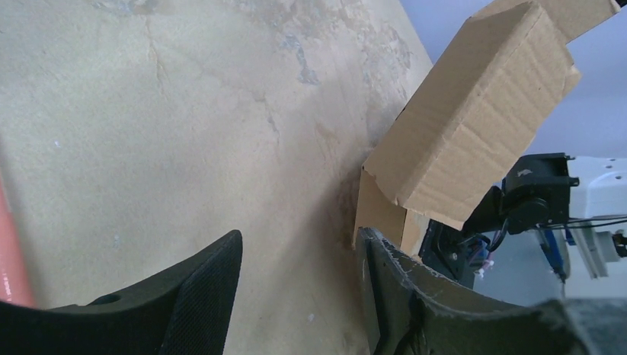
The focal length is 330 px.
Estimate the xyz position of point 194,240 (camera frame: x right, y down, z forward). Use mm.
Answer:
(-77, 40, 212)

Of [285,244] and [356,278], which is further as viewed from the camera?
[356,278]

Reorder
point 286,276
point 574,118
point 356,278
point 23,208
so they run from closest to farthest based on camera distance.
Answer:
point 23,208 → point 286,276 → point 356,278 → point 574,118

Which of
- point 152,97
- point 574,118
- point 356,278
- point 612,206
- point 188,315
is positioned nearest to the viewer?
point 188,315

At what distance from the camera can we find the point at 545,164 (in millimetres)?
395

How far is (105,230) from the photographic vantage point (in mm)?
179

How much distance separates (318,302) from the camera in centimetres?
27.0

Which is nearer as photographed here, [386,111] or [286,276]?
[286,276]

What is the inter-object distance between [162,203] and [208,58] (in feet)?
0.40

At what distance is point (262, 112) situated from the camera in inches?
11.09

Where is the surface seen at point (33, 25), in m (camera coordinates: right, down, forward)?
(-0.153, -0.083, 0.182)

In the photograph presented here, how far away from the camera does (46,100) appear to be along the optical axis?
0.580ft

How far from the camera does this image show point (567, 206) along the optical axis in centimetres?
36.8

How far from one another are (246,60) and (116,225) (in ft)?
0.56

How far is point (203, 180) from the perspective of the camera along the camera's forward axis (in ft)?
0.74

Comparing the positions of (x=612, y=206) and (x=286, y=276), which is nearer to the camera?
(x=286, y=276)

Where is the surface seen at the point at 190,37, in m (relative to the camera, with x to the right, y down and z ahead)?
(-0.093, -0.106, 0.250)

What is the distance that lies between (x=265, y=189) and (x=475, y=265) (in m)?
0.38

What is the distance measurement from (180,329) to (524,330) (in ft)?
0.23

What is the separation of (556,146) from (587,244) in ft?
2.48

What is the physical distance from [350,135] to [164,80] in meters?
0.20

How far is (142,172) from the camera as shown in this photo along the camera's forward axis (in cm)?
20.0

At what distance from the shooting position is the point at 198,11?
26.2 centimetres
